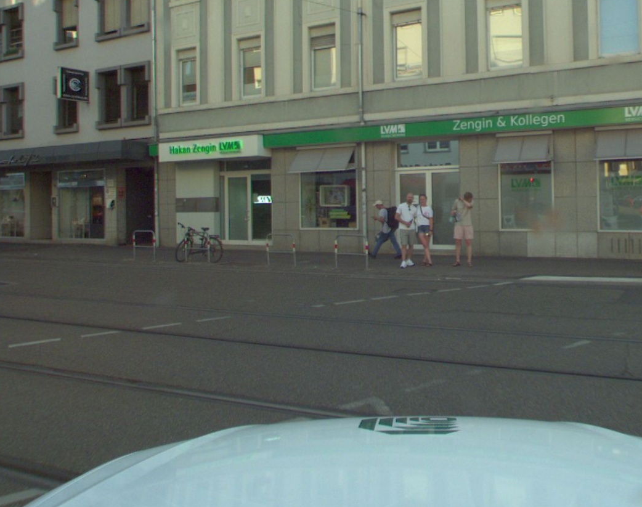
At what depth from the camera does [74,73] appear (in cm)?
2395

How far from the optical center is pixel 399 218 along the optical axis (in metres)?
14.6

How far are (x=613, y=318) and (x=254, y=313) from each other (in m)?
4.99

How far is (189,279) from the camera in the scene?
14.1 m

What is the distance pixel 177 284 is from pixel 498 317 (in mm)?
7337

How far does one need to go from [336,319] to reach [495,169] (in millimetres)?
8899

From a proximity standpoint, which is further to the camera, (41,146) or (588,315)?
(41,146)

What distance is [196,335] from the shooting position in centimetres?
769

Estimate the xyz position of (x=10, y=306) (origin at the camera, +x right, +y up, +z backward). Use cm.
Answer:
(-495, -79, -1065)

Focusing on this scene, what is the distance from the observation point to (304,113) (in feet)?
61.7

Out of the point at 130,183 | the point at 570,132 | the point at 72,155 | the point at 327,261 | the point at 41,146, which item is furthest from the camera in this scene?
the point at 41,146

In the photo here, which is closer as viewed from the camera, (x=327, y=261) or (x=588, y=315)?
(x=588, y=315)

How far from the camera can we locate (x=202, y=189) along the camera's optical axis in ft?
70.3

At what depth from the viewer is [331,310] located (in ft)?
29.9

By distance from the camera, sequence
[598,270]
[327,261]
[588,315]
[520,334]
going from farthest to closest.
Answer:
[327,261] > [598,270] > [588,315] > [520,334]

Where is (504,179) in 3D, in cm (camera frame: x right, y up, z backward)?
(495, 195, -1541)

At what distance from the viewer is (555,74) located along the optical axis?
1429cm

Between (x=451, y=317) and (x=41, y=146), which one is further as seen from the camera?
(x=41, y=146)

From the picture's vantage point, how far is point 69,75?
2376 cm

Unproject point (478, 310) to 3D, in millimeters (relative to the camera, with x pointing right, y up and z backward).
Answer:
(2309, -815, -8536)

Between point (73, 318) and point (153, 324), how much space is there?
1355mm

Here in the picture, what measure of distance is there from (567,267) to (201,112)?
13.5 m

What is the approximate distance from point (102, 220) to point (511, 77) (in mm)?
16337
